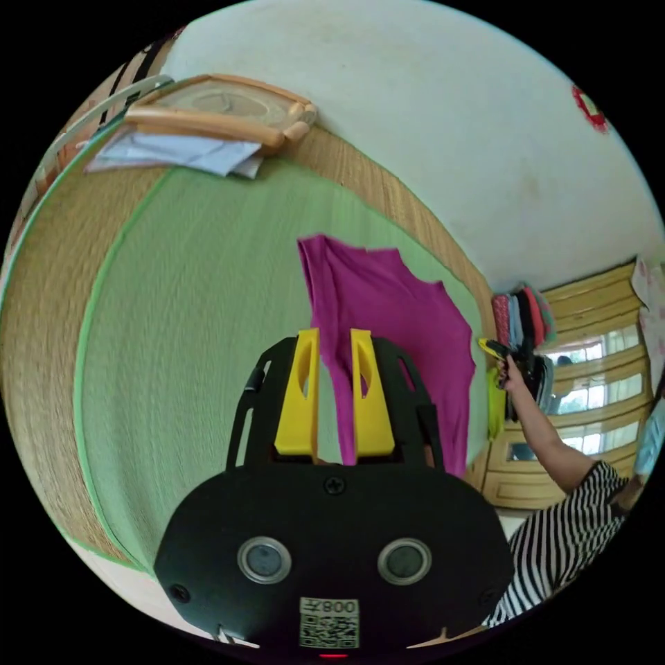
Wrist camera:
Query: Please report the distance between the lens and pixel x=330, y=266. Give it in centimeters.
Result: About 30.7 cm.
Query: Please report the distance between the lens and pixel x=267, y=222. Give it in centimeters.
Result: About 24.8 cm.
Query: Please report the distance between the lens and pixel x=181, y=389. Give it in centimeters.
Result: About 15.9 cm.
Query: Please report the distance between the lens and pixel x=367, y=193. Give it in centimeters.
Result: About 42.0 cm.
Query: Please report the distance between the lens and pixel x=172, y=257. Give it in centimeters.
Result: About 16.8 cm.
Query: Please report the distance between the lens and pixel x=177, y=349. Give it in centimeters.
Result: About 16.3 cm.
